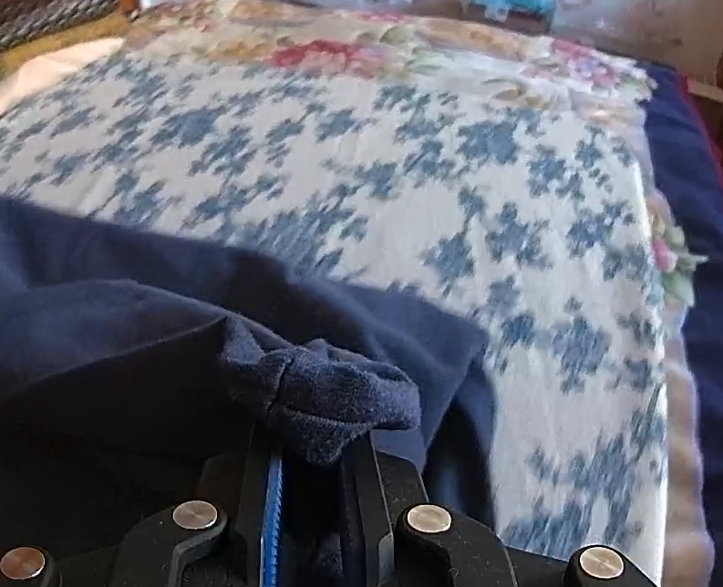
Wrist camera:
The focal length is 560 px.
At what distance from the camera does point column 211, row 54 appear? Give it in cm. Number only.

119.6

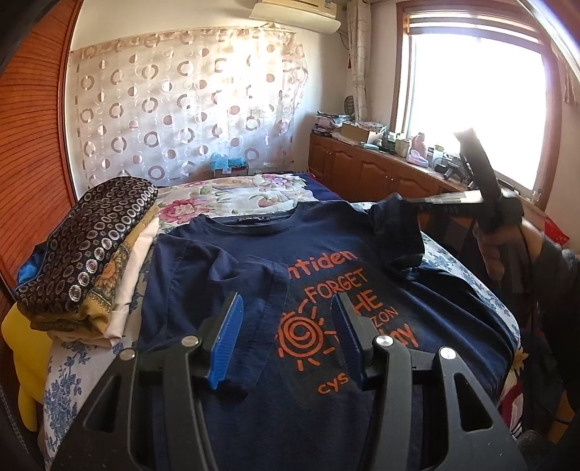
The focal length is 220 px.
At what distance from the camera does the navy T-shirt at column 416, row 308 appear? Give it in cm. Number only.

24.7

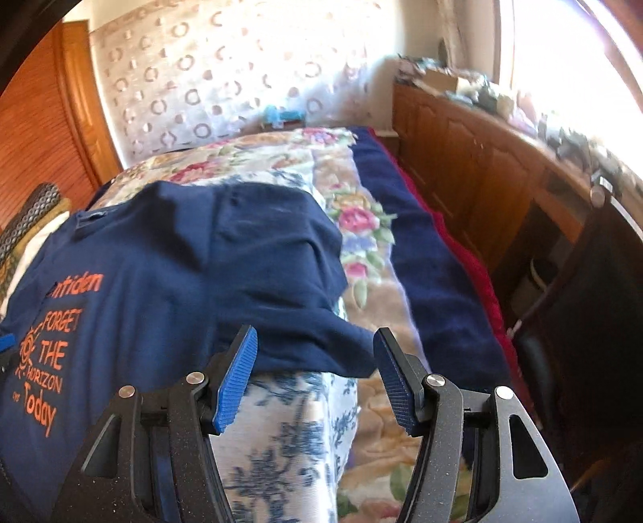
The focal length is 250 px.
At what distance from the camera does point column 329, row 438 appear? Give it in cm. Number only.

11.4

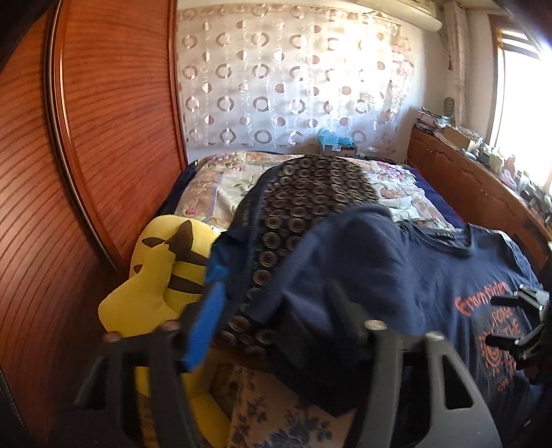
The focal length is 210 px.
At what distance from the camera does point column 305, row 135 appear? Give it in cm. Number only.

182.4

